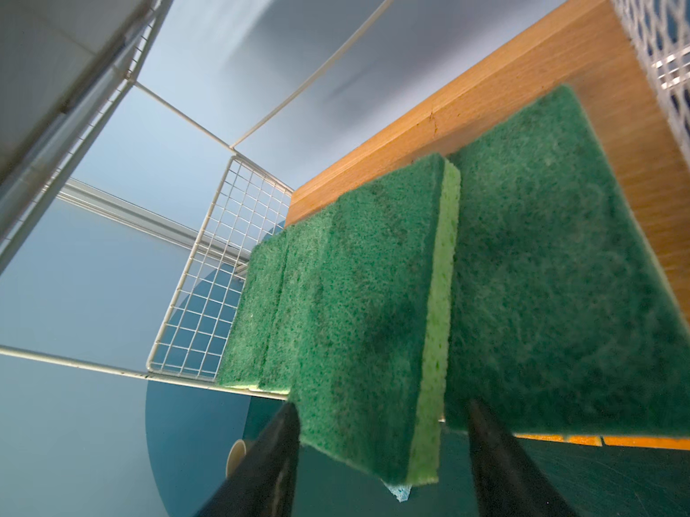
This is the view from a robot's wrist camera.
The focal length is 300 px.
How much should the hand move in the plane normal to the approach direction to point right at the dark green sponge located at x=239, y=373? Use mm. left 102 mm, down 86 mm
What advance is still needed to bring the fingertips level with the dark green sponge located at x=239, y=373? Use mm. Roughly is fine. roughly 98 mm
